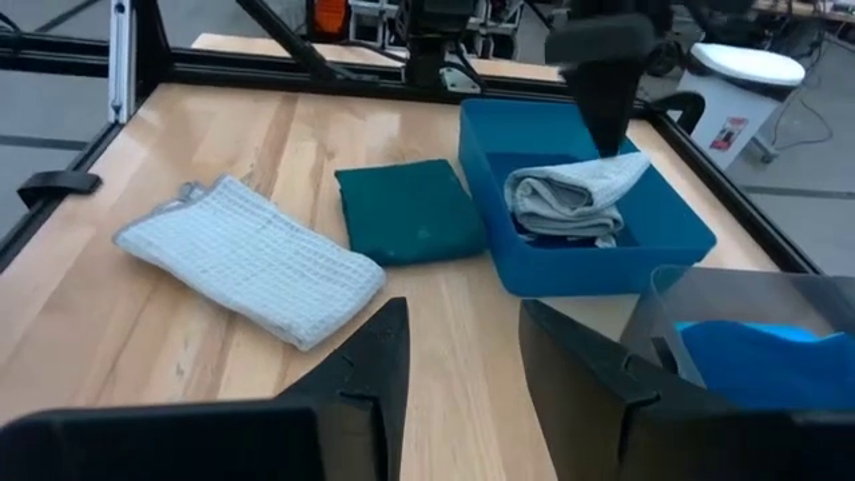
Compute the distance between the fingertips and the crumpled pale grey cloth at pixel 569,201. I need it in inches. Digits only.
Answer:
13
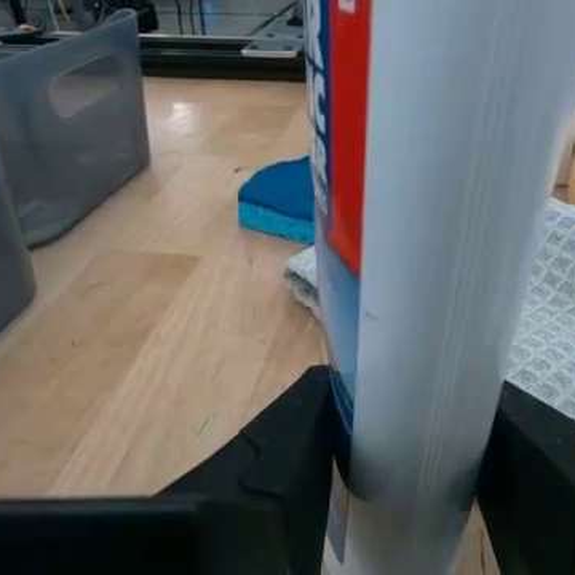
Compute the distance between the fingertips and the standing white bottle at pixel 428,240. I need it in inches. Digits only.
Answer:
2
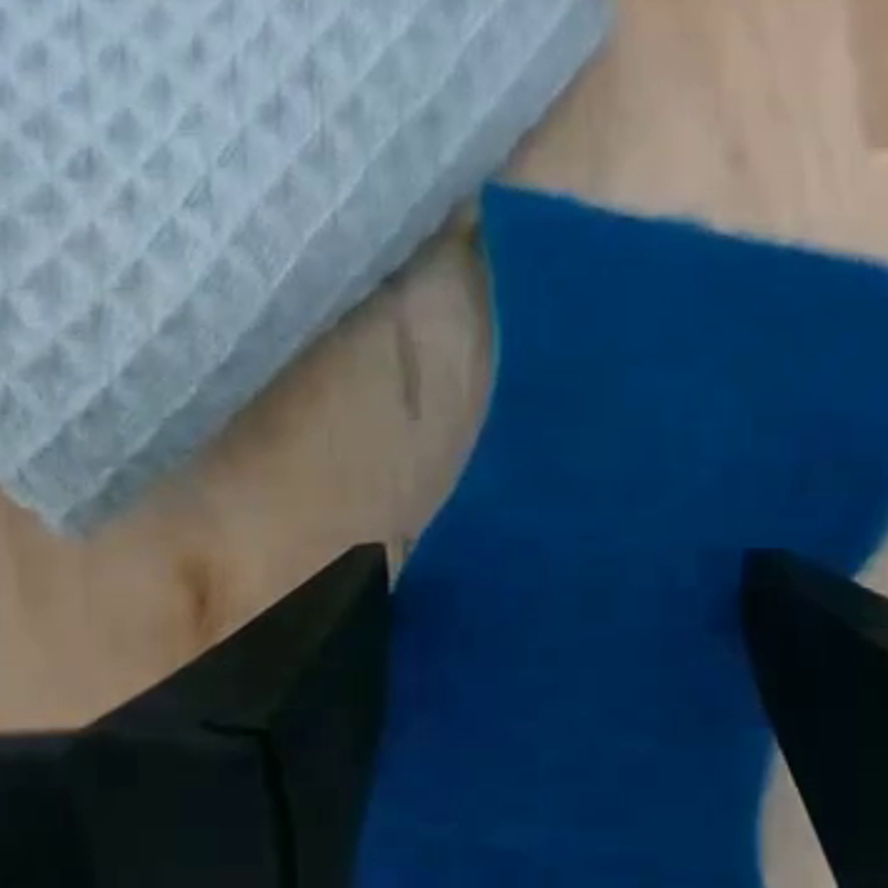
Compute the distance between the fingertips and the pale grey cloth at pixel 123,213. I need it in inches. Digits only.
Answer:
3
